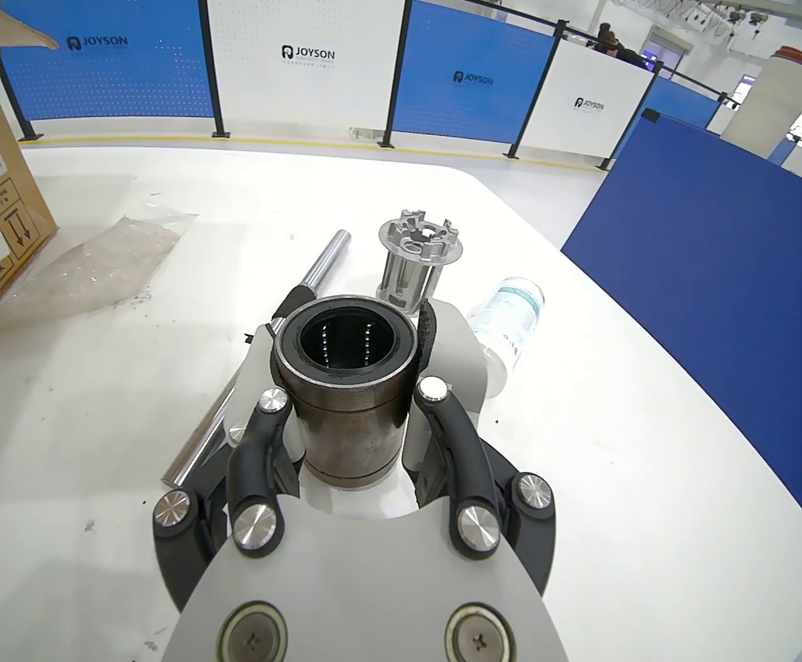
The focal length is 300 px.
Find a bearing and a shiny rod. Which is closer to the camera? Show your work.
Bearing: at (348, 401), depth ≈ 9.0 cm
Shiny rod: at (319, 264), depth ≈ 24.0 cm
Comparison: 9.0 < 24.0
Answer: bearing
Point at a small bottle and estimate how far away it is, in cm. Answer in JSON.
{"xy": [507, 320], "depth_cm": 17.5}
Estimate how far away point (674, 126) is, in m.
0.426
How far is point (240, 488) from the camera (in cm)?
6.5
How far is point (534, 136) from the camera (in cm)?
314.0
